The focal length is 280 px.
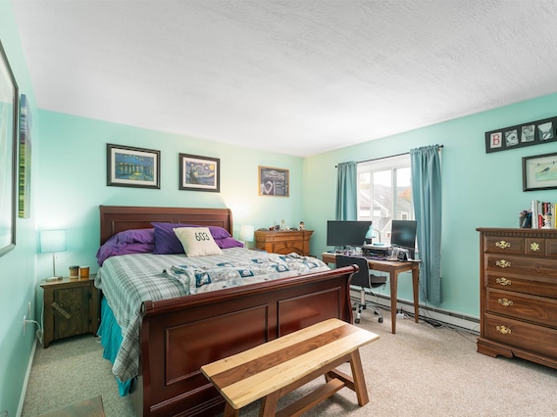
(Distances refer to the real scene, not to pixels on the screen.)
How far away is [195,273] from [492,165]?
10.9 ft

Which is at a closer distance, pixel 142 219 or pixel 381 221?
pixel 142 219

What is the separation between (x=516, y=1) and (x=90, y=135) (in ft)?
13.1

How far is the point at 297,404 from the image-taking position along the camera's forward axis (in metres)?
1.72

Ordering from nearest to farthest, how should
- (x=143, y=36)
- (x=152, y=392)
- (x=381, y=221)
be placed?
(x=152, y=392), (x=143, y=36), (x=381, y=221)

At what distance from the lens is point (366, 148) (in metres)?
4.45

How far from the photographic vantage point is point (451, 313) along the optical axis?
341cm

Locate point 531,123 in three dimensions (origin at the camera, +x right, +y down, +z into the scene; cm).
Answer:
(252, -85, 291)

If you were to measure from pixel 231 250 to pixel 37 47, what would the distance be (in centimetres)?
264

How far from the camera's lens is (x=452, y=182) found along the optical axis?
3490mm

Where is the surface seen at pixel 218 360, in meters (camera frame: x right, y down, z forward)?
(-0.37, 0.93, 1.71)

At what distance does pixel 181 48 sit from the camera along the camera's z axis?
6.54ft

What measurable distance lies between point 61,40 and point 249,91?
4.76 ft

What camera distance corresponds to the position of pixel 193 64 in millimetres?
2194

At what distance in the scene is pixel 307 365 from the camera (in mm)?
1529

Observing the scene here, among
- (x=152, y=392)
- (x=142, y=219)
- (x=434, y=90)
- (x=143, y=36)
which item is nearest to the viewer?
(x=152, y=392)

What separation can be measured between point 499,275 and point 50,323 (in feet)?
13.8

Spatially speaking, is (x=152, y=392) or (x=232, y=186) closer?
(x=152, y=392)

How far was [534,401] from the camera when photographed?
1.98m

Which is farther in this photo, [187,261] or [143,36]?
[187,261]

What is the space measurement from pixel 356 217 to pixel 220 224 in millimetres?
2145

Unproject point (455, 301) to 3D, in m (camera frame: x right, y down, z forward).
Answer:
(2.09, 1.10, 3.41)

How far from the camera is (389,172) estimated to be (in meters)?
4.29
